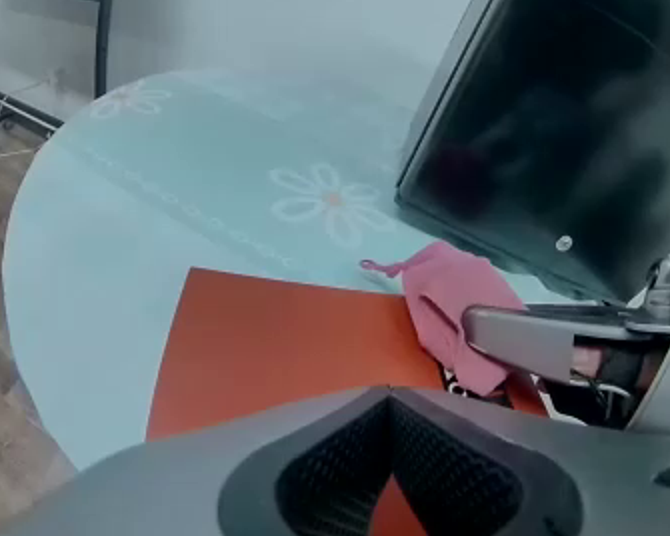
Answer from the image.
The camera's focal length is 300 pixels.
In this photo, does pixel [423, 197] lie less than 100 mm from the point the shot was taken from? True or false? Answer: False
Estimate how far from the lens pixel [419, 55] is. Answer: 688 mm
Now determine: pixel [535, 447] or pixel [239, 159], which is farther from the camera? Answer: Pixel [239, 159]
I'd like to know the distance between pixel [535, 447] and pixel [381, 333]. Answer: 139 mm
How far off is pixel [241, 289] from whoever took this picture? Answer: 193 mm
